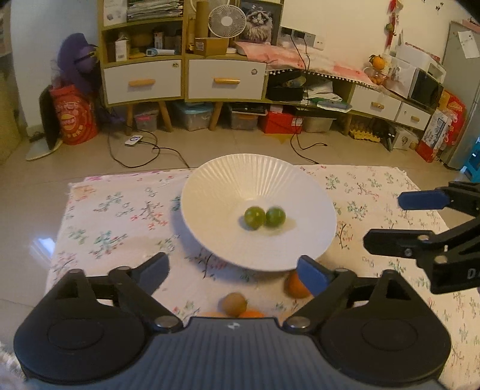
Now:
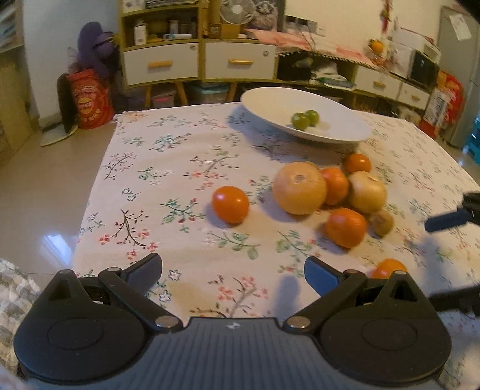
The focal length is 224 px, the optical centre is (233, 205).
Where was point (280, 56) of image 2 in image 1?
[270, 74]
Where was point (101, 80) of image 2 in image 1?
[83, 96]
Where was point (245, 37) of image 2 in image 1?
[234, 51]
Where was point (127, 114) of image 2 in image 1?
[78, 189]
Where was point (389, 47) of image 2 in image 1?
[391, 64]
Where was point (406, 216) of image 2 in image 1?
hidden
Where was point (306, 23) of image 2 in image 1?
[303, 36]
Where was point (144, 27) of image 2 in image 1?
[125, 42]
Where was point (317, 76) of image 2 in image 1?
[310, 95]
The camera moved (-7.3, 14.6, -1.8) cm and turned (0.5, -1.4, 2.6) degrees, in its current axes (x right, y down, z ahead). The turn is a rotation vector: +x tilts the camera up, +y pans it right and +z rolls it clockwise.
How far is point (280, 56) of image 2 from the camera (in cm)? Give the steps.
In image 1: (270, 74)
Lens distortion: too large to triangulate
Depth ≈ 96.2 cm
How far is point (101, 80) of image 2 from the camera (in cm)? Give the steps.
In image 1: (83, 96)
Lens distortion: too large to triangulate
Depth ≈ 90.7 cm
